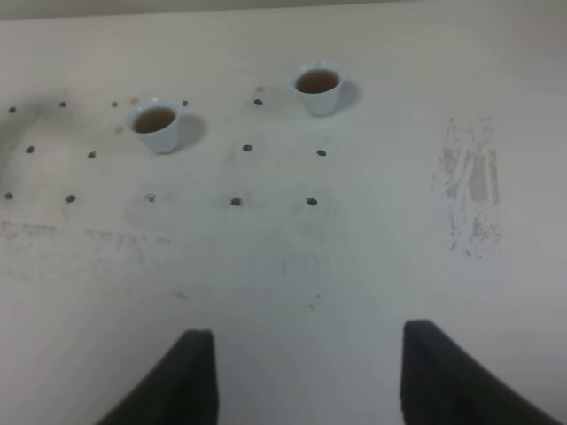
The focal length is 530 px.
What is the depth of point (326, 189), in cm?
49.5
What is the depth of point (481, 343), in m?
0.378
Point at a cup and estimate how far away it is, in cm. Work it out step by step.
Pixel: (317, 81)
Opposite edges: (308, 111), (324, 60)
Apparent size = sqrt((324 - 308)**2 + (111 - 60)**2) = 53 px
True size ~ 5.4 cm
Depth = focal length * true size / apparent size = 530 * 5.4 / 53 = 54.0 cm
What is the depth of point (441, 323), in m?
0.393
